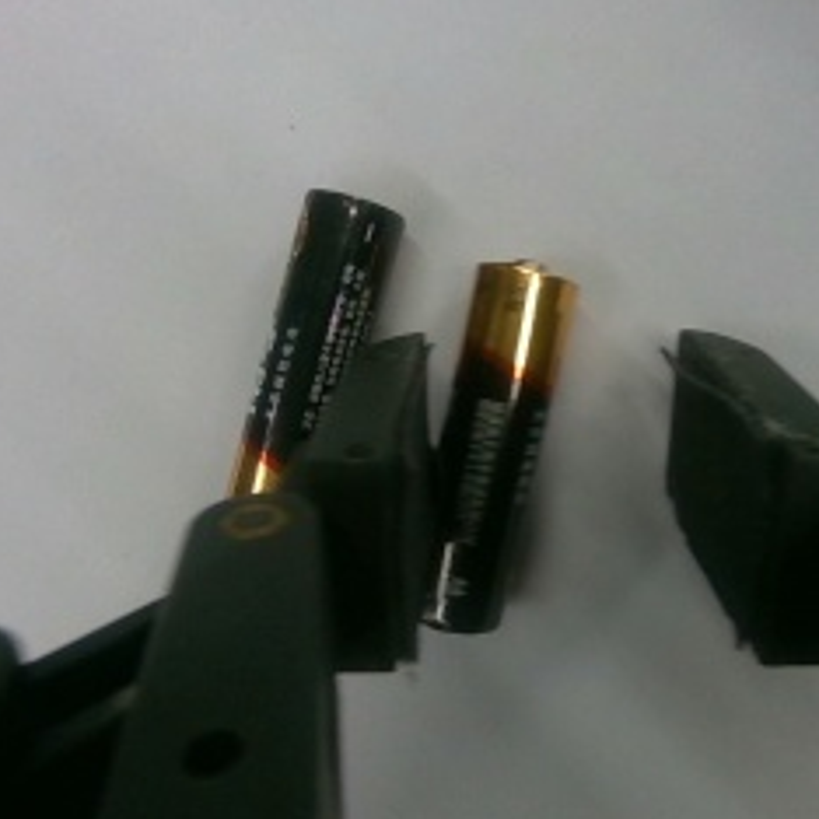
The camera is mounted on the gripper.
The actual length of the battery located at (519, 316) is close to 5 centimetres.
